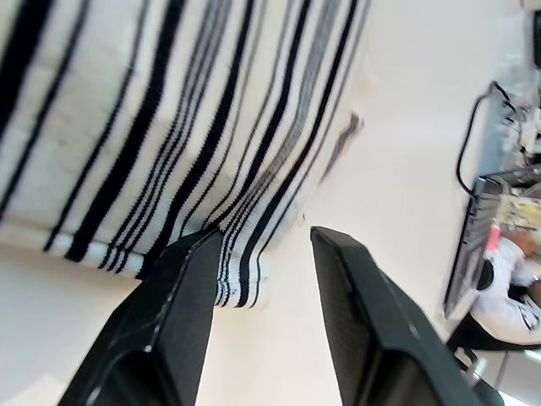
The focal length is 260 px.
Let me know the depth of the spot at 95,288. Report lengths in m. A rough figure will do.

0.08 metres

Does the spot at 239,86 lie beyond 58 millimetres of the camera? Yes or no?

yes

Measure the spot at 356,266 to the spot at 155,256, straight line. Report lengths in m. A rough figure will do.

0.06 metres

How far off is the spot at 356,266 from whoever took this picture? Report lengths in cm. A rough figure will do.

7 centimetres

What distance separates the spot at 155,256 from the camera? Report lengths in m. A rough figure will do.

0.08 metres

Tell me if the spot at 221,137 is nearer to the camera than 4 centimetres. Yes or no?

no

